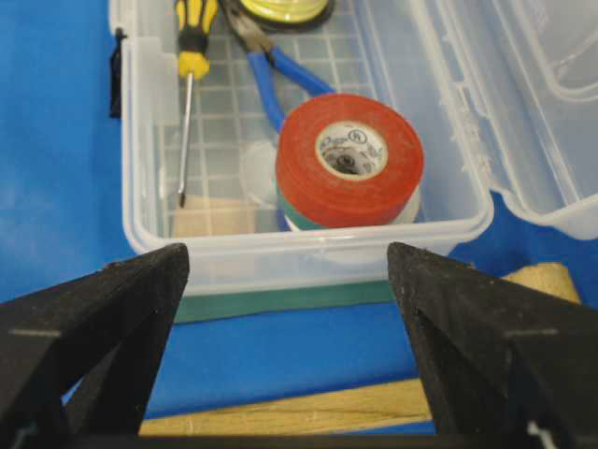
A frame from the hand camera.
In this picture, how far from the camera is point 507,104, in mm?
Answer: Roughly 378 mm.
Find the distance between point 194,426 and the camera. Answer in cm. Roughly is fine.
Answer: It's about 29 cm away.
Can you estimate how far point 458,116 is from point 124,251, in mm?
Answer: Just about 200 mm.
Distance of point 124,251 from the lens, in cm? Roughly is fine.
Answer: Roughly 35 cm from the viewpoint.
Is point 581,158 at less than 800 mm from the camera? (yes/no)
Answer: yes
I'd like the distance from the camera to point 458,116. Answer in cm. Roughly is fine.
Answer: The camera is 33 cm from point 458,116.
